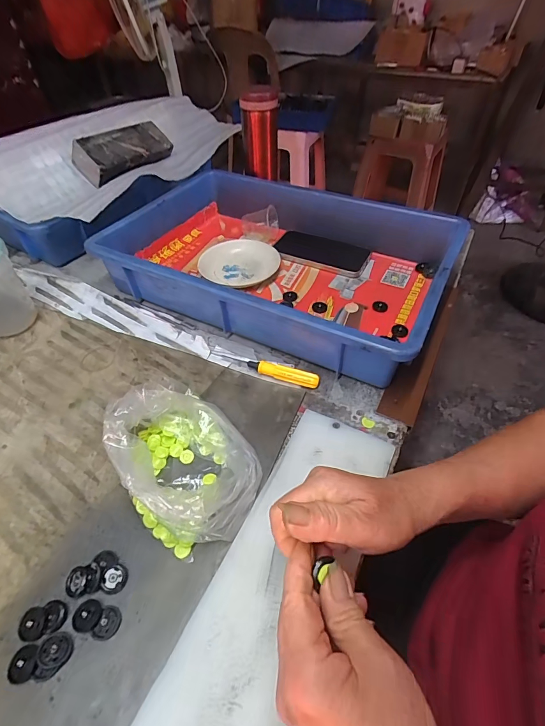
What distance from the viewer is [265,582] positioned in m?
0.274

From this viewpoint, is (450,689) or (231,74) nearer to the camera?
(450,689)

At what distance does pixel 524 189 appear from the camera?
1591 mm

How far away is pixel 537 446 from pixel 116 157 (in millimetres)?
644

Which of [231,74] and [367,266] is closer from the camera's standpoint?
[367,266]

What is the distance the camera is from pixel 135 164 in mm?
590

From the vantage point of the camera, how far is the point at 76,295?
515 mm

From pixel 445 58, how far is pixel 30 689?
1.715 meters

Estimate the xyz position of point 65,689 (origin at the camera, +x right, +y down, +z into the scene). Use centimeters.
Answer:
(-13.4, 21.2, 24.0)

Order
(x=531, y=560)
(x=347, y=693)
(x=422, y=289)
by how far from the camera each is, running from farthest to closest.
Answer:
1. (x=422, y=289)
2. (x=531, y=560)
3. (x=347, y=693)

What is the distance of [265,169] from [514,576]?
2.154 ft

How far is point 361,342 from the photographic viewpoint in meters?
0.346

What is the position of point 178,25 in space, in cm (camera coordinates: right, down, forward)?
(-39.9, -143.3, 157.0)

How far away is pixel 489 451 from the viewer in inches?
11.68

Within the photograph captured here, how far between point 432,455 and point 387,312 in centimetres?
71.0

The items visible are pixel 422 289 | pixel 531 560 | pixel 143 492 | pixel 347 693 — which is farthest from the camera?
pixel 422 289

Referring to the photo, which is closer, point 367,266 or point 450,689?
point 450,689

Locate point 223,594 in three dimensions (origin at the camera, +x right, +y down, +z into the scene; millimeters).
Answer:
(-36, 169, 270)

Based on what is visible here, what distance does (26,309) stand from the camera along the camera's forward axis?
483mm

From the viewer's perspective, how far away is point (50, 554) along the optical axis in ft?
0.974

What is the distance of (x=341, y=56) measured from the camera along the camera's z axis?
4.490ft

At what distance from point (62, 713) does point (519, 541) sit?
32.0 centimetres

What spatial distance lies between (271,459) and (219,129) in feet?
2.225
